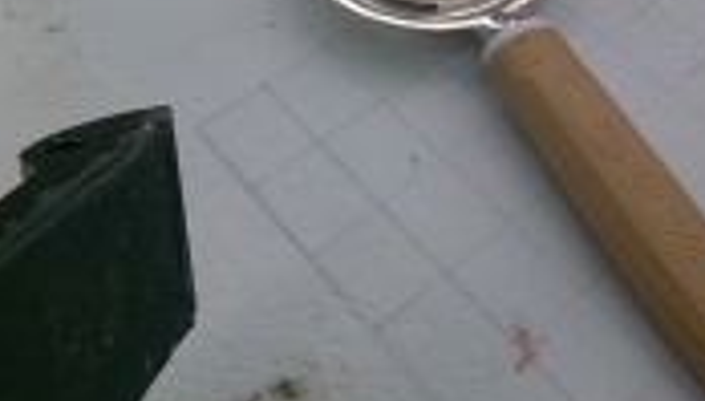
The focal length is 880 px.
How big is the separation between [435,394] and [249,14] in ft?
0.387

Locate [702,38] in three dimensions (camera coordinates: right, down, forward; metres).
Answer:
(0.096, -0.044, 0.226)

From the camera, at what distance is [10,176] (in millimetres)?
225

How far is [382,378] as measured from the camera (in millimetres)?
188

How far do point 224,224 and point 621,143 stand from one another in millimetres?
92

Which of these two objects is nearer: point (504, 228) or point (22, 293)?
point (22, 293)

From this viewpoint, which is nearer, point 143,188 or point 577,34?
point 143,188

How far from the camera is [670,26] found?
9.05 inches

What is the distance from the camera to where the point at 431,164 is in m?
0.215

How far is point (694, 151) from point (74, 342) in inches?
6.66

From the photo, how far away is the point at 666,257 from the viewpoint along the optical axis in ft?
0.579

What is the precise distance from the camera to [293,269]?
204 millimetres

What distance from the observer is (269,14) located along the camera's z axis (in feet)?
0.804

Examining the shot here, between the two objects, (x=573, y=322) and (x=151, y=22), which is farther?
(x=151, y=22)

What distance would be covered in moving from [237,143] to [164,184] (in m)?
0.129

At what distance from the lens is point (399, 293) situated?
198 mm

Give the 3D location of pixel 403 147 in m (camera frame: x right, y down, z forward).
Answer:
(0.013, -0.013, 0.218)
